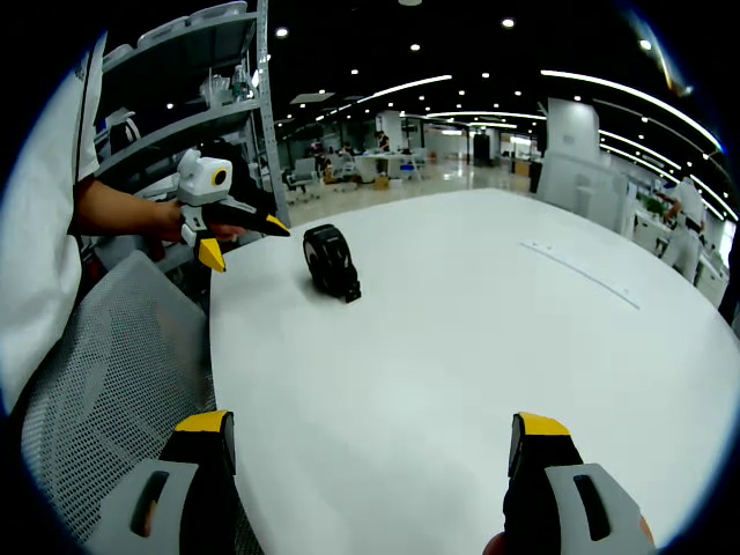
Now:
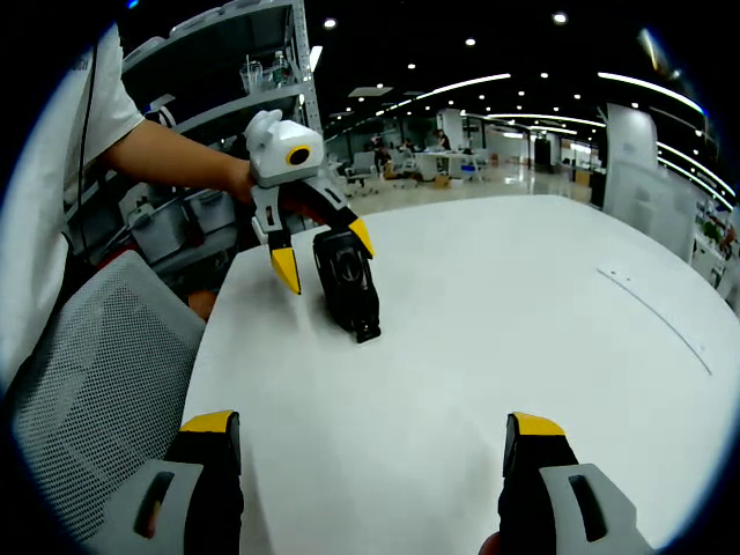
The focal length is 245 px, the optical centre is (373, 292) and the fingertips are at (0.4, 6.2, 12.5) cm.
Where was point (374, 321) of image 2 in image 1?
[355, 289]
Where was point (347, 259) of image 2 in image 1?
[336, 244]
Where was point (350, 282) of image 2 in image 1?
[340, 260]
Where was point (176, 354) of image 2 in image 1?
[186, 342]
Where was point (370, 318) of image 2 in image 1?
[352, 288]
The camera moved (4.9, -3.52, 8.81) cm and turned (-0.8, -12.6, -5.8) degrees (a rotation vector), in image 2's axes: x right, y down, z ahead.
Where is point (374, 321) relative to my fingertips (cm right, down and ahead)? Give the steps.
In image 1: (355, 289)
Lens distortion: small
Corrected for the turn = (355, 289) rotated by (0.8, 12.6, 5.8) degrees = (410, 286)
Shift in x = 410 - 374 = 36 px
Pixels from centre = 410 - 373 = 37 px
Depth = (focal length * move right - pixels from centre * move ahead) / shift = (245 * 4.9 - 37 * 8.81) / 36 = (1200.5 - 325.97) / 36 = 874.53 / 36 = 24.3 cm
Right of the camera = (x - centre x) * depth / focal length = (374 - 373) * 24.3 / 245 = 0.1 cm
Down from the camera = (y - centre y) * depth / focal length = (321 - 292) * 24.3 / 245 = 2.9 cm
Offset = (right, down, depth) - fingertips = (0.1, 2.9, 24.3) - (0.4, 6.2, 12.5) = (-0.3, -3.3, 11.8) cm
If I closed now, would that point be between the fingertips? no
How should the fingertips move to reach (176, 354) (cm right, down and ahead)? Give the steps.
In image 1: (186, 342)
Lens distortion: too large to triangulate
Depth by eye ≈ 22.5 cm
Right of the camera ≈ -24.4 cm
Down from the camera ≈ 7.6 cm
Offset = (right, down, depth) - fingertips = (-24.4, 7.6, 22.5) - (0.4, 6.2, 12.5) = (-24.8, 1.4, 10.0) cm
If I closed now, would that point be between the fingertips? no
